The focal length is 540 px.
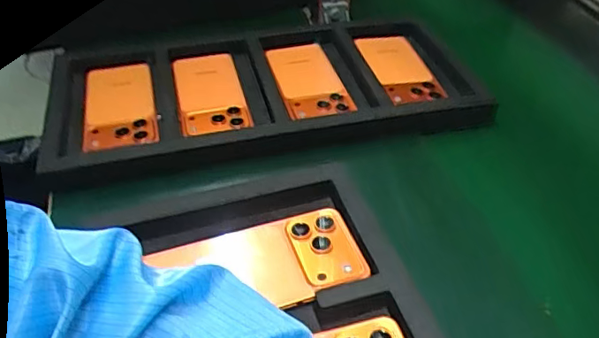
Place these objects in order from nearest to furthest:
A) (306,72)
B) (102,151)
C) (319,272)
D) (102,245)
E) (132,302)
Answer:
(132,302), (102,245), (319,272), (102,151), (306,72)

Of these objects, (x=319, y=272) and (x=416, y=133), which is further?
(x=416, y=133)

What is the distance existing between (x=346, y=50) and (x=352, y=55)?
0.051ft

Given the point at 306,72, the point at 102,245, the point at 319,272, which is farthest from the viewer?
the point at 306,72

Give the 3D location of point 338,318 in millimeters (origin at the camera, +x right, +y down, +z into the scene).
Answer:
(27, 103, 369)

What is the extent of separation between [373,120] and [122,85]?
28.3cm

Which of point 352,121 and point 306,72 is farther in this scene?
point 306,72

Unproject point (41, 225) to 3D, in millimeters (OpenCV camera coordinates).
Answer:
(-130, 28, 269)

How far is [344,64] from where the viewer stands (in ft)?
2.097

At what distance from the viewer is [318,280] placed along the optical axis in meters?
0.393

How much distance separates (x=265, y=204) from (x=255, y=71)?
24.4cm

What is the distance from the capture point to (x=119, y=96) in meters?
0.608

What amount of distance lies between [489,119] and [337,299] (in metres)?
0.332

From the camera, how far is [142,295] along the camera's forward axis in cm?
26.0

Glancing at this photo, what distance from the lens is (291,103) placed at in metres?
0.592

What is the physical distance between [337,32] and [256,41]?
11.2 cm

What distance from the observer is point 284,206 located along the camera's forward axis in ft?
1.447

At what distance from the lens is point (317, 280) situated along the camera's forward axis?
15.46 inches

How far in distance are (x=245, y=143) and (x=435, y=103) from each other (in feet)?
0.710

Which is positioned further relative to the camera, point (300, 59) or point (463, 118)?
point (300, 59)

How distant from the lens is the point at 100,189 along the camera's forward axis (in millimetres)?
518

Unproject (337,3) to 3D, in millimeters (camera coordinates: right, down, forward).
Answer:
(52, -222, 723)

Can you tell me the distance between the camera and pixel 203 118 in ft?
1.918
